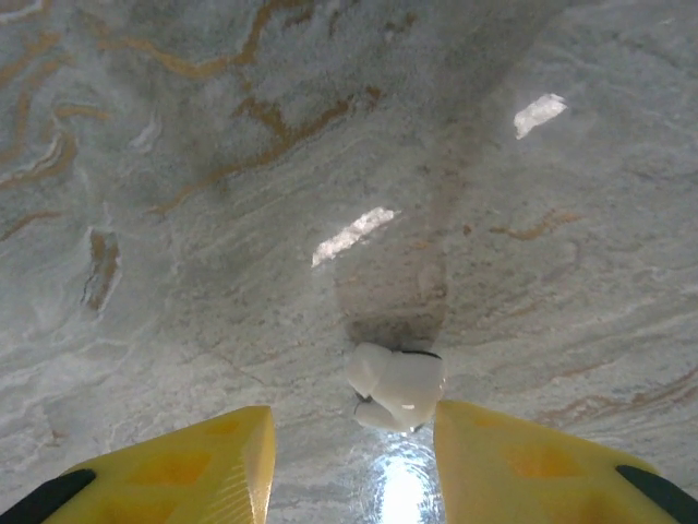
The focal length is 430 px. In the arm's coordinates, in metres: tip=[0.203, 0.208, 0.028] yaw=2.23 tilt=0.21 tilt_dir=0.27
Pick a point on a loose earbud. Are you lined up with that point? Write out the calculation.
Loose earbud: at (396, 385)
Going straight down, the gripper lands at: (357, 394)
Offset right in the image ≈ 0.008 m
Offset up in the image ≈ 0.006 m
Image right, in the arm's axes = (cos(yaw), sin(yaw)) = (cos(2.23), sin(2.23)) = (-0.612, 0.790)
Image up, in the arm's axes = (-sin(yaw), cos(yaw)) = (-0.790, -0.612)
Move = offset right × image right + offset up × image up = 0.008 × (-0.612, 0.790) + 0.006 × (-0.790, -0.612) = (-0.010, 0.003) m
Goal = tip + move = (0.203, 0.208) + (-0.010, 0.003) = (0.193, 0.211) m
Length of the move = √((-0.010)² + 0.003²) = 0.010 m
Lined up (within 0.02 m)? 0.010 < 0.02, so yes
